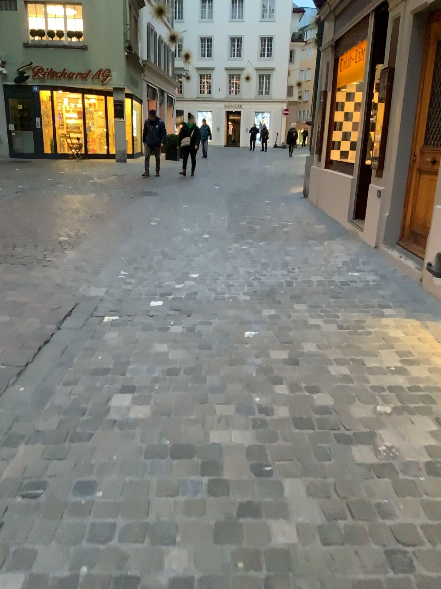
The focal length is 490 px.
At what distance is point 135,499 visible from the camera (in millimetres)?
1748

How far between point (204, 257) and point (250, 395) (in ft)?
8.53

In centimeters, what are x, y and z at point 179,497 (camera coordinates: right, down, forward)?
(-15, 75, 176)

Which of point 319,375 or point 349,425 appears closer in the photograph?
point 349,425

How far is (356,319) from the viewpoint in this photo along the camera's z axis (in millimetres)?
3346

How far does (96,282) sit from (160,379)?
1.79 metres

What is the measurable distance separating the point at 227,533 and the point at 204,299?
231 centimetres

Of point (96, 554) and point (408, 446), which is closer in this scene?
point (96, 554)

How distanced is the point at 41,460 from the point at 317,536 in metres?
1.11

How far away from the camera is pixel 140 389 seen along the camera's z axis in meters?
2.51

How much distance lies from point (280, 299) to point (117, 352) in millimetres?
1403

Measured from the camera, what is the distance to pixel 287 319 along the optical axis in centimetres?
338

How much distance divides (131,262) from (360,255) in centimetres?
228

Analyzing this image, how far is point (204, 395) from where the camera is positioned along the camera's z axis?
2.44 m

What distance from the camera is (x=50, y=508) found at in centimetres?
171

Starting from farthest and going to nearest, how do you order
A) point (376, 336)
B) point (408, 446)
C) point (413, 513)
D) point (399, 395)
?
point (376, 336)
point (399, 395)
point (408, 446)
point (413, 513)

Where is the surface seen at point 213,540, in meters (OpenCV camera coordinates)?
(-0.02, 0.81, 1.57)

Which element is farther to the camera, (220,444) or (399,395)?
(399,395)

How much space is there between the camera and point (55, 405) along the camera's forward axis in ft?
7.75

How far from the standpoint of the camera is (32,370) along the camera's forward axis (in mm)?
2689

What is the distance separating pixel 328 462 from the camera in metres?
1.94

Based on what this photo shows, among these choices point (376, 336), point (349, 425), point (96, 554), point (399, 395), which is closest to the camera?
point (96, 554)

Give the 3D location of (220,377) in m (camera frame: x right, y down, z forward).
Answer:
(0.00, 0.48, 2.62)
